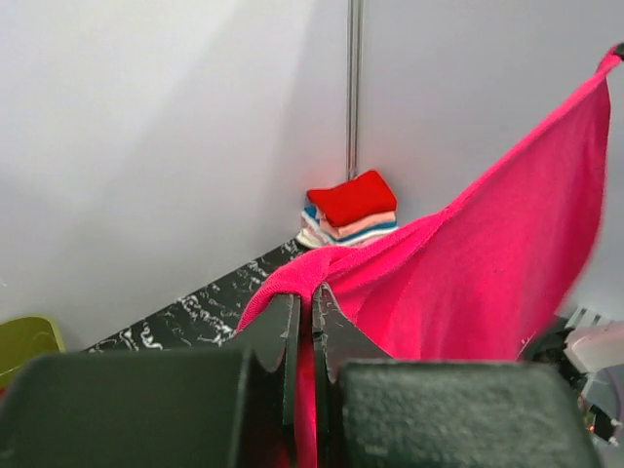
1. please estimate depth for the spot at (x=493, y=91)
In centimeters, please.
approx. 86.6cm
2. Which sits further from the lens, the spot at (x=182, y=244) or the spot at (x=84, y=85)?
the spot at (x=182, y=244)
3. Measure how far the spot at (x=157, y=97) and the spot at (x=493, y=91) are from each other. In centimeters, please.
approx. 73.9cm
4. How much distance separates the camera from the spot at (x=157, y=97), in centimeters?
approx. 76.3cm
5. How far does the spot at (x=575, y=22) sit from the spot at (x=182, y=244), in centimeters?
approx. 95.0cm
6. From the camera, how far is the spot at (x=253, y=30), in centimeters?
approx. 85.4cm
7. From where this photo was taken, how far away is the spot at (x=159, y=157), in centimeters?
approx. 81.6cm
